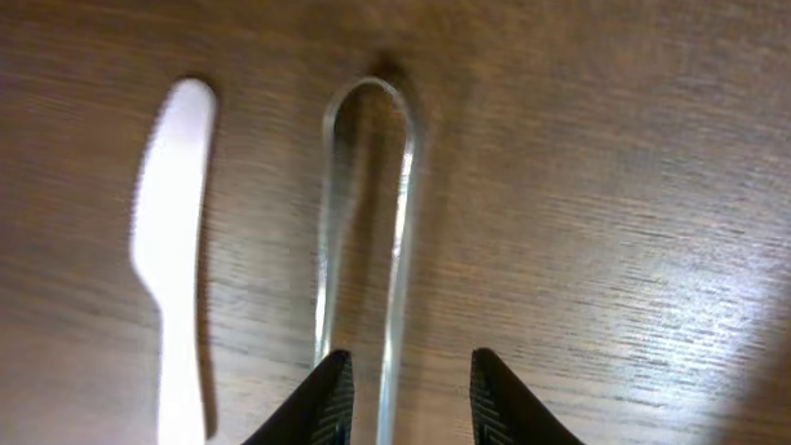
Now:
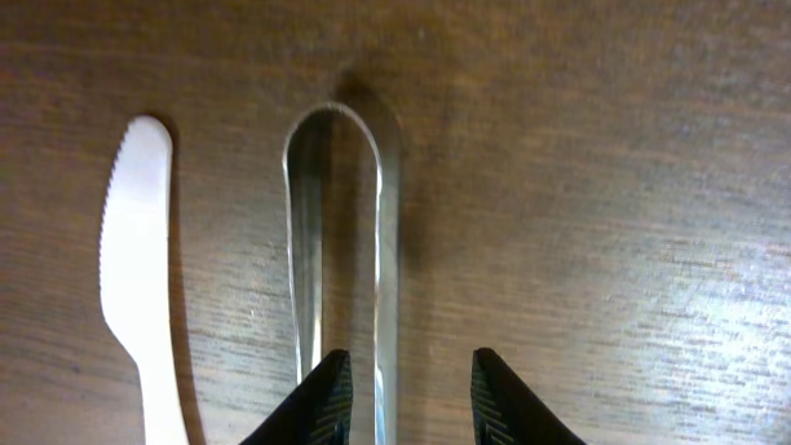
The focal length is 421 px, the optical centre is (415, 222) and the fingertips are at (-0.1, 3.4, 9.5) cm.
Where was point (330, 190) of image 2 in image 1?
[354, 154]
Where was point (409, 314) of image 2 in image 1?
[414, 271]
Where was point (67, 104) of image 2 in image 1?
[119, 62]
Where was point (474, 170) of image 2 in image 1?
[481, 144]
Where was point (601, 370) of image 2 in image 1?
[576, 326]
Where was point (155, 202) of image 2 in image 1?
[193, 160]
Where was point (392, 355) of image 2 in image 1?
[400, 311]
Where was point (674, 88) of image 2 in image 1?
[654, 85]
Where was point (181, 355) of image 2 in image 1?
[200, 302]
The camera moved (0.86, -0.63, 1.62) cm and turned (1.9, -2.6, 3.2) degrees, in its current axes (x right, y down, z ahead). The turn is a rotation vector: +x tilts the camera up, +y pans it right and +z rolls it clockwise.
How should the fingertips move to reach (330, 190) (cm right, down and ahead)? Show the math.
In image 1: (354, 154)
Lens distortion: small
Without the rotation = (354, 154) rotated by (-1.9, 2.6, -3.2) degrees = (370, 172)
Disparity in x = 370 − 330 = 40 px
Pixels from centre = 370 − 415 = -45 px
Depth = (focal length × move right − pixels from centre × move ahead) ÷ disparity = (421 × 0.86 − (-45) × 1.62) ÷ 40 = (362.06 − (-72.9)) ÷ 40 = 434.96 ÷ 40 = 10.9 cm
Right of the camera = (x − centre x) × depth ÷ focal length = (330 − 415) × 10.9 ÷ 421 = -2.2 cm
Down from the camera = (y − centre y) × depth ÷ focal length = (190 − 222) × 10.9 ÷ 421 = -0.8 cm
Offset = (right, down, depth) − fingertips = (-2.2, -0.8, 10.9) − (-0.1, 3.4, 9.5) = (-2.1, -4.2, 1.4) cm
Between the fingers? no
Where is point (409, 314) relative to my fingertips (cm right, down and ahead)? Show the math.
In image 1: (414, 271)
Lens distortion: small
Without the rotation = (414, 271) rotated by (-1.9, 2.6, -3.2) degrees = (436, 285)
Disparity in y = 285 − 314 = -29 px
Pixels from centre = 285 − 222 = 63 px
Depth = (focal length × move down − pixels from centre × move ahead) ÷ disparity = (421 × (-0.63) − 63 × 1.62) ÷ (-29) = (-265.23 − 102.06) ÷ (-29) = -367.29 ÷ (-29) = 12.7 cm
Right of the camera = (x − centre x) × depth ÷ focal length = (409 − 415) × 12.7 ÷ 421 = -0.2 cm
Down from the camera = (y − centre y) × depth ÷ focal length = (314 − 222) × 12.7 ÷ 421 = 2.8 cm
Offset = (right, down, depth) − fingertips = (-0.2, 2.8, 12.7) − (-0.1, 3.4, 9.5) = (-0.1, -0.6, 3.2) cm
Between the fingers? no
